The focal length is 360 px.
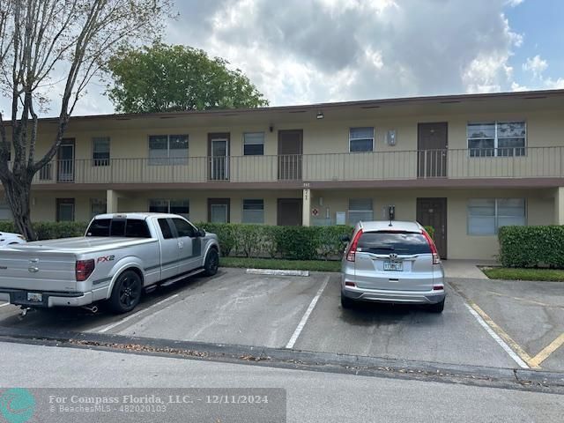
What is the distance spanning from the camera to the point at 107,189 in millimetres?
14398

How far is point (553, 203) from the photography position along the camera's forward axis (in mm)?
12125

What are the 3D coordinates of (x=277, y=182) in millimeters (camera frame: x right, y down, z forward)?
(-173, -1023, 12977)

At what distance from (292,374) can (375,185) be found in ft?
29.3

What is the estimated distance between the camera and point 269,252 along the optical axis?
1220cm

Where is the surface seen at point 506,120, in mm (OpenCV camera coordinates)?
(7638, -3106, 12375)

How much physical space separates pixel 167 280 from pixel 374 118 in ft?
30.9

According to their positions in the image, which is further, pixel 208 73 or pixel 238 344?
pixel 208 73

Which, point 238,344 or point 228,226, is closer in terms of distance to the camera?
point 238,344

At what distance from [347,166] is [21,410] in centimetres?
1155

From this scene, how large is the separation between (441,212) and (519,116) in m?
4.05

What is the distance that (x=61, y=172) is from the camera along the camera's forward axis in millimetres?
16047

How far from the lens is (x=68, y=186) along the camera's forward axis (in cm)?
1461

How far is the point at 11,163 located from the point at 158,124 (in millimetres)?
6910

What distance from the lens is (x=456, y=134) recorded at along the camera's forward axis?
12.8 m

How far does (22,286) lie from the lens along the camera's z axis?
5668 mm

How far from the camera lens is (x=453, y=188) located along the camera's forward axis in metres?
12.3

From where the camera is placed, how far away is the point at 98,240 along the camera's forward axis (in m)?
7.14

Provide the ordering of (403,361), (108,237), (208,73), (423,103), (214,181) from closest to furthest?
(403,361), (108,237), (423,103), (214,181), (208,73)

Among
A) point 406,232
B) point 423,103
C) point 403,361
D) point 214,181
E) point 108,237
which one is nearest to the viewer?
point 403,361

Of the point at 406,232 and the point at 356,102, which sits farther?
the point at 356,102

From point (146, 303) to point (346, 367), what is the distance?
174 inches

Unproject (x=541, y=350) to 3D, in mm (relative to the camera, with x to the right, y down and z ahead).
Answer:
(3554, 1901, 4977)
